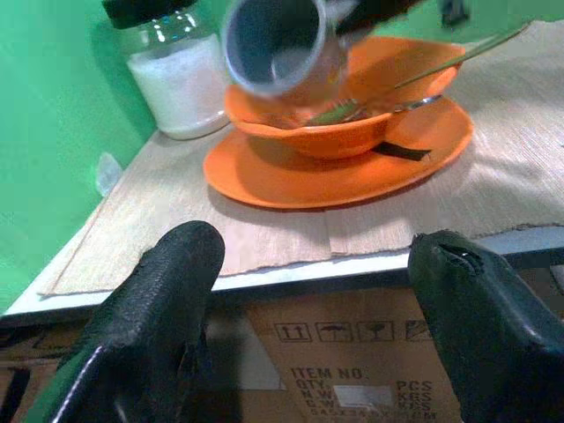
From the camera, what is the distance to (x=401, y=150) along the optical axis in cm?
28.8

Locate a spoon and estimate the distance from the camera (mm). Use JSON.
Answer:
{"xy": [439, 68], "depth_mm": 260}

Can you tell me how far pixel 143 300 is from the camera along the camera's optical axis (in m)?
0.063

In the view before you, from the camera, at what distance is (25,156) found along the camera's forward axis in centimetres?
29.8

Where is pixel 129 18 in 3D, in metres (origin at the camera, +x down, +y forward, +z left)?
(-0.193, 0.348, 0.157)

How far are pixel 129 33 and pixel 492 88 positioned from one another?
363 millimetres

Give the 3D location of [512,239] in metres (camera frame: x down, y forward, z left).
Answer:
(0.015, 0.208, -0.131)

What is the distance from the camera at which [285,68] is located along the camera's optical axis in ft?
0.886

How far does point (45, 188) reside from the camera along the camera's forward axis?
312 millimetres

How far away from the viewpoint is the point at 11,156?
0.287m

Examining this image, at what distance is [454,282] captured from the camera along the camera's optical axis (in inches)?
3.01

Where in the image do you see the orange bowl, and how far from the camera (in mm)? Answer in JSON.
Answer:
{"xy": [353, 132], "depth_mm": 242}

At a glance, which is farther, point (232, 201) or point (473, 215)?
point (232, 201)

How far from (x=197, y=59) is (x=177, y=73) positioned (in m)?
0.028

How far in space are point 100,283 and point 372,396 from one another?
1.908 feet

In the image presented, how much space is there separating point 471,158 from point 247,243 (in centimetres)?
18.0

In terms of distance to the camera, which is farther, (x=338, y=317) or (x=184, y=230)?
(x=338, y=317)

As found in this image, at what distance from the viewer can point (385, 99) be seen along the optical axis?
11.51 inches

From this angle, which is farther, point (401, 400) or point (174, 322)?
point (401, 400)
